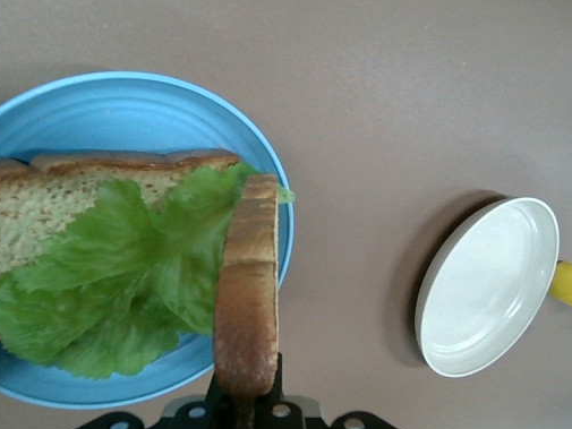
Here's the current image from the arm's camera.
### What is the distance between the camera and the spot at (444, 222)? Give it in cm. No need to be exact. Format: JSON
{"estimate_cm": 41}

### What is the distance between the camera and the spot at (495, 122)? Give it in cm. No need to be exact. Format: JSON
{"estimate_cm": 40}

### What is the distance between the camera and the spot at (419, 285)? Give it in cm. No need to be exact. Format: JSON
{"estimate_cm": 42}

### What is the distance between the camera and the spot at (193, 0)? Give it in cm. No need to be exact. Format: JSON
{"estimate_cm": 24}

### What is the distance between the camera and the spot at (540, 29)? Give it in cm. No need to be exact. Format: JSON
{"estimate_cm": 39}

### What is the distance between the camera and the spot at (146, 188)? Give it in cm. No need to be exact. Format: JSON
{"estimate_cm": 23}

